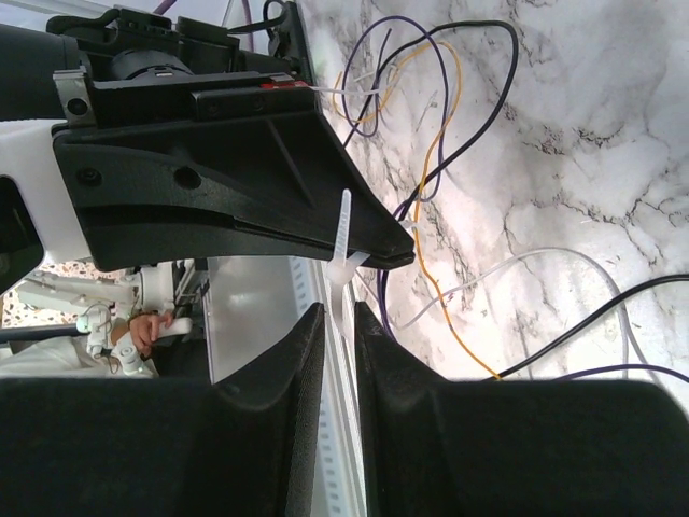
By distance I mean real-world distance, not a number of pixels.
how far is it the spot at pixel 532,87 to the spot at pixel 420,322
=> 15.4 cm
what is distance of the spot at pixel 532,87 to the camera
=> 21.0 cm
What is the true 3D distance from the spot at pixel 209,29 to the spot at pixel 560,150?
=> 31.0 cm
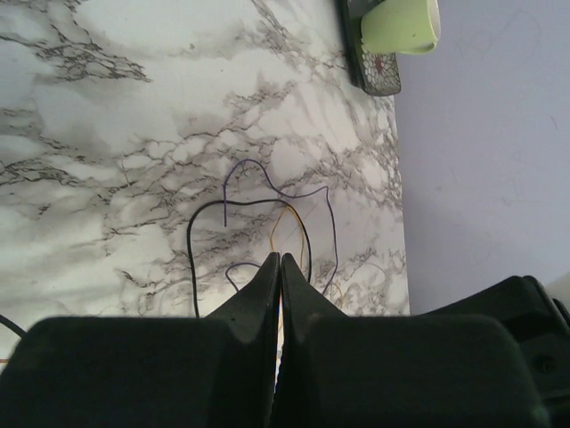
how far is it the spot at pixel 227,63 to the spot at pixel 548,107
=> 61.2 cm
what is distance of the spot at pixel 26,75 to the camera
=> 18.4 cm
What is the true 3D distance from the spot at pixel 299,79 to the spot at pixel 234,78?
=> 11.6 cm
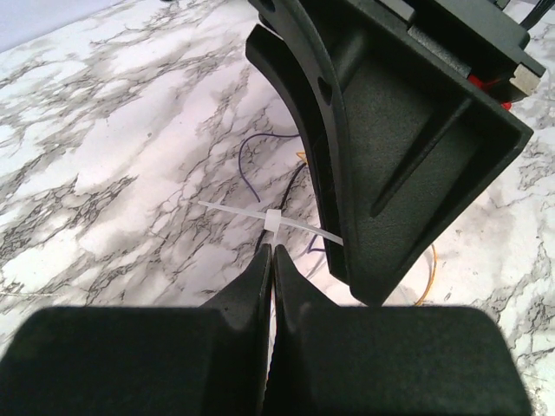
how far is it the spot at pixel 354,197 to the spot at pixel 152,55
=> 40.9 cm
what is distance of the spot at pixel 77,49 to the camera
=> 44.1 cm
What is the true 3D distance from the spot at pixel 504,165 to the spot at pixel 359,55?
=> 5.8 cm
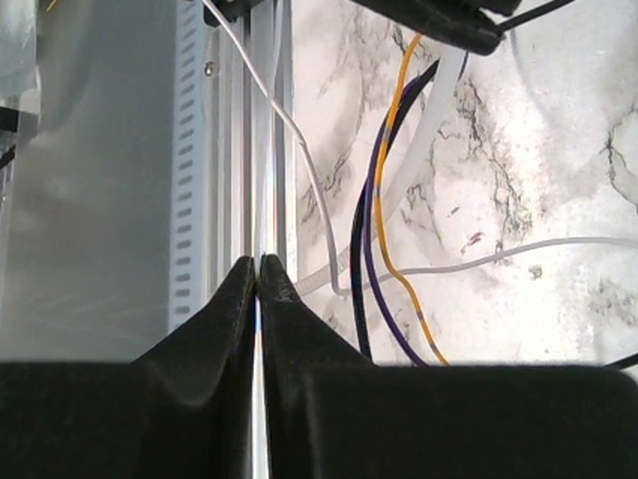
how far is it the spot at pixel 237,224 to the spot at pixel 78,122
=> 28.7 cm
what is distance of the spot at pixel 237,224 to the camera
=> 34.3 cm
What is the true 3D distance from the spot at pixel 473,331 to the spot at pixel 632,53?
=> 11.0 cm
